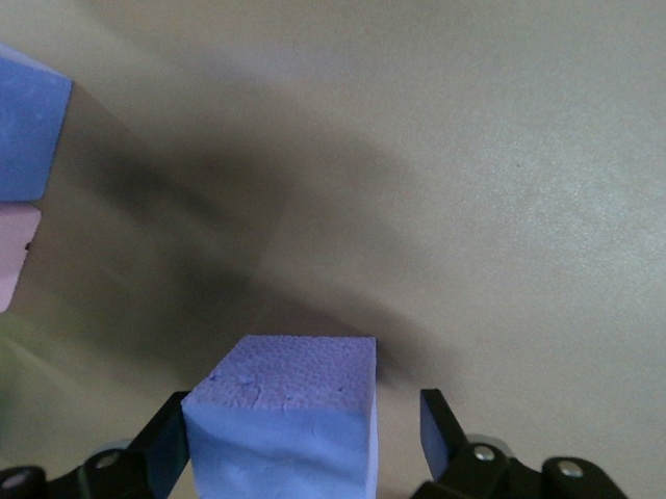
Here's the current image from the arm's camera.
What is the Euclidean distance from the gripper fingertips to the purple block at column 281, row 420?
3.9cm, roughly.
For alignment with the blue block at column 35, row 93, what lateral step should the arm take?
11.2cm left, approximately.
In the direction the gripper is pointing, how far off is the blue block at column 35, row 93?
Something like 1.5cm.
